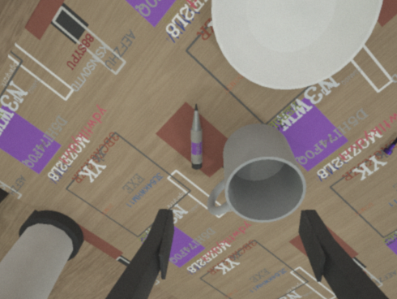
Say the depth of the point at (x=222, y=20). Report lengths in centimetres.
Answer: about 29.0cm
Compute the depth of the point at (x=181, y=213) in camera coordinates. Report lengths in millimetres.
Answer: about 432mm
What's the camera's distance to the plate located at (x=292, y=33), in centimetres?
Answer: about 30.6cm
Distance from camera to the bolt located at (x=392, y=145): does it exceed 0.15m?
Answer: yes
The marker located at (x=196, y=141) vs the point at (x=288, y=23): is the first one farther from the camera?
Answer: yes
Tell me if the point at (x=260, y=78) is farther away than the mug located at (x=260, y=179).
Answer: no
